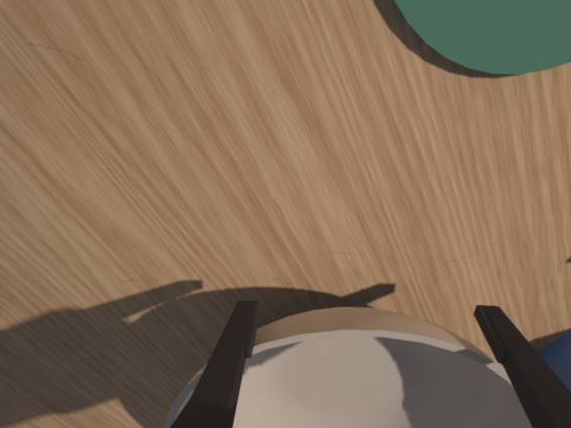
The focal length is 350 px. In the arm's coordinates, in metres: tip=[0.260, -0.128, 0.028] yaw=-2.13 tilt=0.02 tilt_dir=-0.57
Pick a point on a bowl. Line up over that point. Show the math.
Bowl: pixel (372, 408)
Where the gripper would land: (359, 262)
Offset right in the image ≈ 0.014 m
Offset up in the image ≈ -0.096 m
Image right, in the arm's axes = (cos(yaw), sin(yaw)) = (cos(-2.13), sin(-2.13)) = (-0.531, -0.848)
Image up, in the arm's axes = (-sin(yaw), cos(yaw)) = (0.848, -0.531)
Move = offset right * image right + offset up * image up = 0.014 * (-0.531, -0.848) + (-0.096) * (0.848, -0.531) = (-0.089, 0.039) m
Goal = tip + move = (0.260, -0.128) + (-0.089, 0.039) = (0.171, -0.089) m
Length of the move = sqrt((-0.089)^2 + 0.039^2) = 0.097 m
Lined up to begin with (within 0.02 m)? 0.097 >= 0.02, so no
